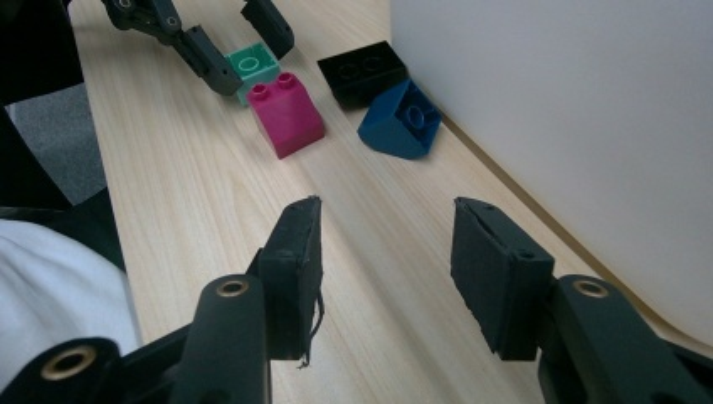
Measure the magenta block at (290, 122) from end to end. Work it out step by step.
True size: about 4.0 cm
Edge pixels: (270, 83), (302, 146)
Apparent size = sqrt((302 - 270)^2 + (146 - 83)^2) = 71 px
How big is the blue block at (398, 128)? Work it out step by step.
True size: about 4.0 cm
Edge pixels: (387, 153), (418, 90)
Apparent size = sqrt((418 - 387)^2 + (153 - 90)^2) = 70 px
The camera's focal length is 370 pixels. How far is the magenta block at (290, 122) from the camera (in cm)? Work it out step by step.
Depth = focal length * true size / apparent size = 370 * 4.0 / 71 = 20.8 cm
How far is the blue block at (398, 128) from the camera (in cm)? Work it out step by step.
Depth = focal length * true size / apparent size = 370 * 4.0 / 70 = 21.1 cm
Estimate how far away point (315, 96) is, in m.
0.247
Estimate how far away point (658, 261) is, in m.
0.134
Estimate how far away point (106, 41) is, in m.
0.306
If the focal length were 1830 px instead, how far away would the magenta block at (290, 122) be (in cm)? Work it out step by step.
Depth = focal length * true size / apparent size = 1830 * 4.0 / 71 = 103.1 cm
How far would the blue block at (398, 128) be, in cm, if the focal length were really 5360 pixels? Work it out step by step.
Depth = focal length * true size / apparent size = 5360 * 4.0 / 70 = 306.3 cm
